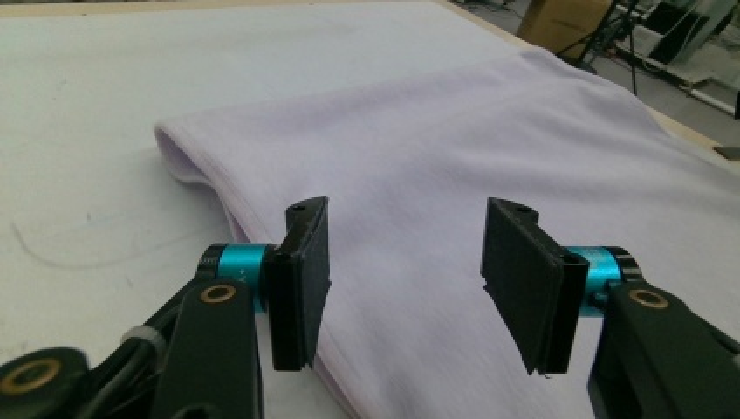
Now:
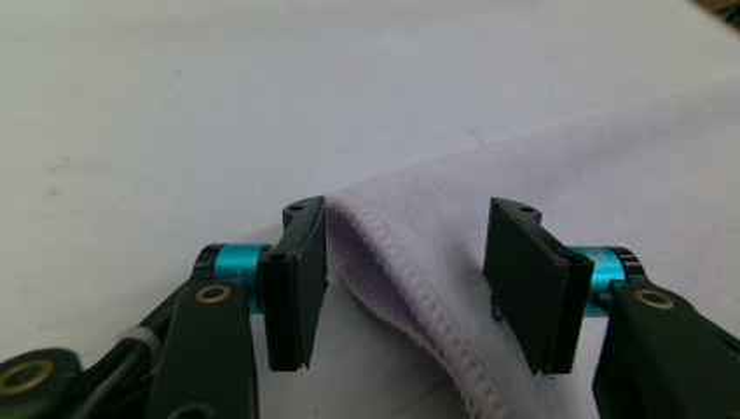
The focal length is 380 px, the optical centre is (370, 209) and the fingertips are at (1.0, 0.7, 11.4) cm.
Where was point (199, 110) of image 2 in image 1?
[80, 102]
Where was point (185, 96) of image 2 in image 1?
[69, 95]
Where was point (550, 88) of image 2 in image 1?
[348, 77]
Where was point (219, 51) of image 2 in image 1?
[96, 69]
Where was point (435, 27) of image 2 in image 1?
[266, 48]
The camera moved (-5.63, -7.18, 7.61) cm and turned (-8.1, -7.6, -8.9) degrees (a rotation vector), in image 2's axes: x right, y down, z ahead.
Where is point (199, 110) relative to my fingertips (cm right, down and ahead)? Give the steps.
Match in image 1: (80, 102)
Lens distortion: small
With the camera's turn undone = (80, 102) rotated by (8.1, 7.6, 8.9) degrees = (162, 14)
Disparity in y = 14 - 110 = -96 px
Pixels from centre = 14 - 209 = -195 px
Depth = (focal length × move down - pixels from centre × move ahead) / disparity = (380 × (-7.18) - (-195) × 7.61) / (-96) = (-2728.4 - (-1483.95)) / (-96) = -1244.45 / (-96) = 13.0 cm
Right of the camera = (x - centre x) × depth / focal length = (199 - 370) × 13.0 / 380 = -5.8 cm
Down from the camera = (y - centre y) × depth / focal length = (110 - 209) × 13.0 / 380 = -3.4 cm
From the fingertips = (right, down, depth) - fingertips = (-5.8, -3.4, 13.0) - (1.0, 0.7, 11.4) = (-6.8, -4.1, 1.6) cm
Between the fingers? no
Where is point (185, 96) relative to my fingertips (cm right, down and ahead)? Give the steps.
Match in image 1: (69, 95)
Lens distortion: small
With the camera's turn undone = (69, 95) rotated by (8.1, 7.6, 8.9) degrees = (153, 6)
Disparity in y = 6 - 96 = -90 px
Pixels from centre = 6 - 209 = -203 px
Depth = (focal length × move down - pixels from centre × move ahead) / disparity = (380 × (-7.18) - (-203) × 7.61) / (-90) = (-2728.4 - (-1544.83)) / (-90) = -1183.57 / (-90) = 13.2 cm
Right of the camera = (x - centre x) × depth / focal length = (185 - 370) × 13.2 / 380 = -6.4 cm
Down from the camera = (y - centre y) × depth / focal length = (96 - 209) × 13.2 / 380 = -3.9 cm
From the fingertips = (right, down, depth) - fingertips = (-6.4, -3.9, 13.2) - (1.0, 0.7, 11.4) = (-7.4, -4.6, 1.8) cm
Between the fingers? no
